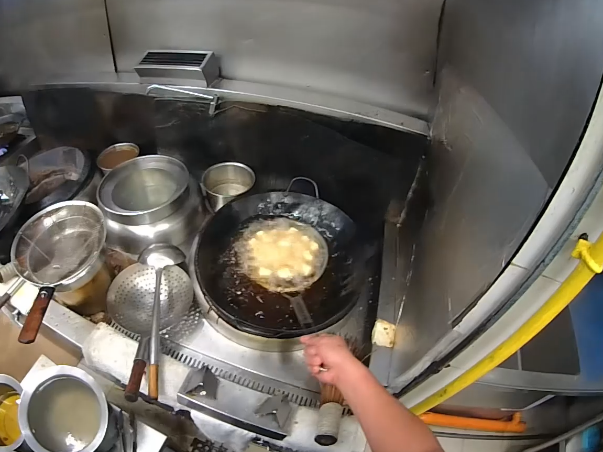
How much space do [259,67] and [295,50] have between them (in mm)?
135

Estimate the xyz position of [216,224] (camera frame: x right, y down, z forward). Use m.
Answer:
(-0.230, -0.004, 0.854)

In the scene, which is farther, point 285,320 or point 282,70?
point 282,70

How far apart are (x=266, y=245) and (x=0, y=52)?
1719 millimetres

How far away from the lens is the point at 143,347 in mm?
630

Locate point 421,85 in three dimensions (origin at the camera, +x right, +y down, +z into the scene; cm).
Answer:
(39.7, -43.7, 90.5)

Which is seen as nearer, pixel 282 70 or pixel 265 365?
pixel 265 365

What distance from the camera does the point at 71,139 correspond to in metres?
1.063

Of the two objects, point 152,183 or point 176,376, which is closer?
point 176,376

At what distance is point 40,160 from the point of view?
1.013 m

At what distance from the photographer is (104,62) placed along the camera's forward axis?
97.6 centimetres

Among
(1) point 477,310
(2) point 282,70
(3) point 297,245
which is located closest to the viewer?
(1) point 477,310

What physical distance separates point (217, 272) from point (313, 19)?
31.83 inches

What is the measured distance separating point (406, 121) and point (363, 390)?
30.03 inches

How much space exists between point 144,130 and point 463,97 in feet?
3.362

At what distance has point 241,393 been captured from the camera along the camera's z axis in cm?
61.3

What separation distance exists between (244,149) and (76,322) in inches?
29.21

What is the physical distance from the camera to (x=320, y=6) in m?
0.838

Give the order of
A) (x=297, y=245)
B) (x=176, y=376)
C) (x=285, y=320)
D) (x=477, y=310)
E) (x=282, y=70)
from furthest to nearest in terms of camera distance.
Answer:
(x=282, y=70), (x=297, y=245), (x=285, y=320), (x=176, y=376), (x=477, y=310)

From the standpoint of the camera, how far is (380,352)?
754mm

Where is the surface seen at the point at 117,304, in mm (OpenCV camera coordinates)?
(-479, 211, 735)

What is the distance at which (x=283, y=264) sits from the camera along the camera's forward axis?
825mm

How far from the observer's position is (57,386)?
23.06 inches
